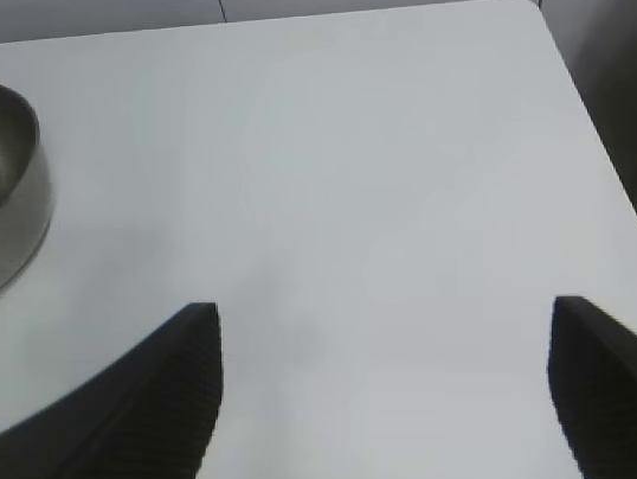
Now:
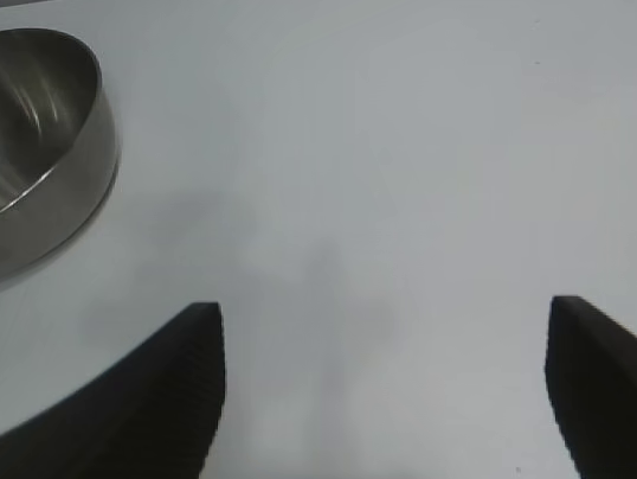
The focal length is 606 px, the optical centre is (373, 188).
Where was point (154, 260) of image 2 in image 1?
[87, 307]
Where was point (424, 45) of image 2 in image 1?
[353, 102]
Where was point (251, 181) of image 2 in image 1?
[186, 229]
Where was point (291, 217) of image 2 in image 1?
[225, 264]
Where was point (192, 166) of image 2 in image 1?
[127, 214]
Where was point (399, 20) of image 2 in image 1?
[330, 78]
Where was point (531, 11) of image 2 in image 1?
[449, 73]
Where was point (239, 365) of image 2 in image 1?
hidden
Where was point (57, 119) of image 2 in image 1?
out of view
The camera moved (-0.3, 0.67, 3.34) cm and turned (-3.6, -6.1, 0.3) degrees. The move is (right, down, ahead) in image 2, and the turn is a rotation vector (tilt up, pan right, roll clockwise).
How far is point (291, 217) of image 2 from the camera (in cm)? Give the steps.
Match in image 1: (225, 264)
Lens distortion: small
Without the rotation = (225, 264) rotated by (3.6, 6.1, -0.3) degrees = (293, 225)
Shift in y = 225 - 217 = 8 px, too small to triangulate
Depth by eye ≈ 40.9 cm
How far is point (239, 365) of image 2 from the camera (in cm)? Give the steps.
Match in image 1: hidden, so can't triangulate
Depth by eye ≈ 34.3 cm
